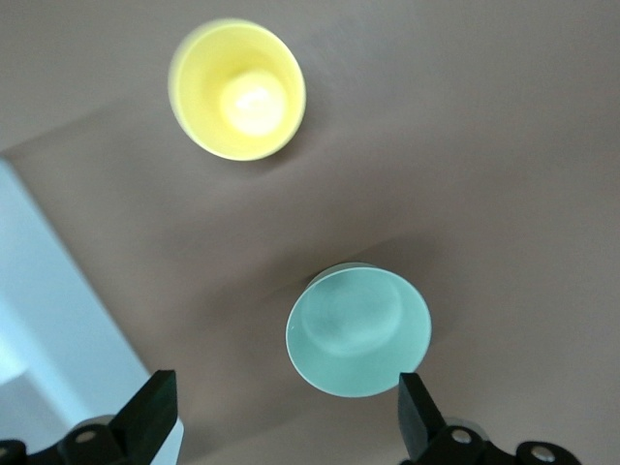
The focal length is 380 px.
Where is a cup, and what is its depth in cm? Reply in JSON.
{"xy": [358, 326], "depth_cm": 34.7}
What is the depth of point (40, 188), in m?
0.301
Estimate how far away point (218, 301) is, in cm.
33.7
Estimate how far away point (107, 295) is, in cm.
33.1
